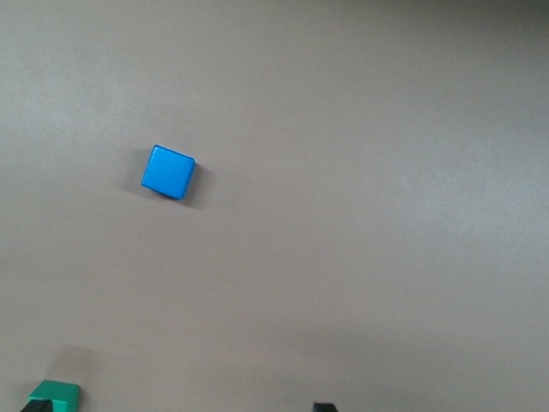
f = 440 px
please estimate depth for the blue block @ (169, 171)
Around 51.0 centimeters
Edge to edge, how wide is the blue block @ (169, 171)?
Around 5.1 centimeters
